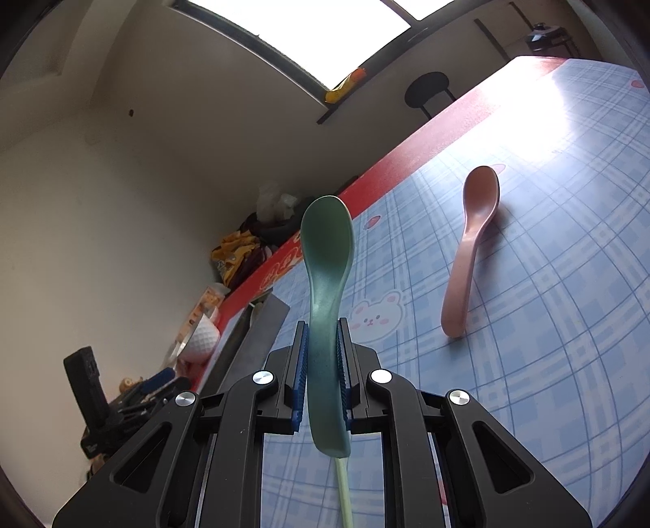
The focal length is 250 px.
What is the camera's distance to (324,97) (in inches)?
41.73

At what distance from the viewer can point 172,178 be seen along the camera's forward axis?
125.7 centimetres

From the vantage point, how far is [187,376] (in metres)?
0.574

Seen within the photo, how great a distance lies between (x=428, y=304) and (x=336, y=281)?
0.254 feet

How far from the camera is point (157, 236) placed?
103.5 cm

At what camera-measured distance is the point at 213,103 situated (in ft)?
3.558

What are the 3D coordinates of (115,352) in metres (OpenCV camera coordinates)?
(-0.756, 0.305, 0.660)

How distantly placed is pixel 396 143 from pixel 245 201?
92.2 cm

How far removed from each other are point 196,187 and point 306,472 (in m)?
1.584

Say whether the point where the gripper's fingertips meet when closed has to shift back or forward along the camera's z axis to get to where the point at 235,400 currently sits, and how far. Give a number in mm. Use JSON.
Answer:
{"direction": "back", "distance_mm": 62}

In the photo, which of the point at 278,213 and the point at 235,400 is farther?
the point at 278,213

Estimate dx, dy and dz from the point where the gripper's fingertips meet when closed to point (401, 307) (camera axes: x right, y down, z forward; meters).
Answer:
(0.063, -0.007, 0.061)

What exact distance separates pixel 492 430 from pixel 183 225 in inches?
55.01

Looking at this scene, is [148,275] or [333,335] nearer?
[333,335]

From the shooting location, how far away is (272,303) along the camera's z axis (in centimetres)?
35.1

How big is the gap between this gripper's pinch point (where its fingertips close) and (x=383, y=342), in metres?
0.071

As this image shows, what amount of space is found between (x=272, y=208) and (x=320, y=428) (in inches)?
47.00

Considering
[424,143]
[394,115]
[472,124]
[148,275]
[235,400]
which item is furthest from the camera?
[394,115]

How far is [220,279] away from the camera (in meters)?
1.196

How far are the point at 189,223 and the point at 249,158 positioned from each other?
489 mm

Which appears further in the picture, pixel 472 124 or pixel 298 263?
pixel 298 263

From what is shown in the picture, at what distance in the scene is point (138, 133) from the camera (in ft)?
3.829

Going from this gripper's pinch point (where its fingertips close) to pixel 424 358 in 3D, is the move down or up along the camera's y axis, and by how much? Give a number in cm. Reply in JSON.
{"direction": "down", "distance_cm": 1.9}

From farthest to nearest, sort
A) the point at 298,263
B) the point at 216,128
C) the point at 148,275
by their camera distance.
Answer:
the point at 216,128, the point at 148,275, the point at 298,263

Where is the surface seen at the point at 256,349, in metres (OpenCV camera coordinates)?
(-0.084, 0.105, 0.315)

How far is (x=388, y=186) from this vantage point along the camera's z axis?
0.379 metres

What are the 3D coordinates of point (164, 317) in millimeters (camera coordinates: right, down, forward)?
(-652, 197, 894)
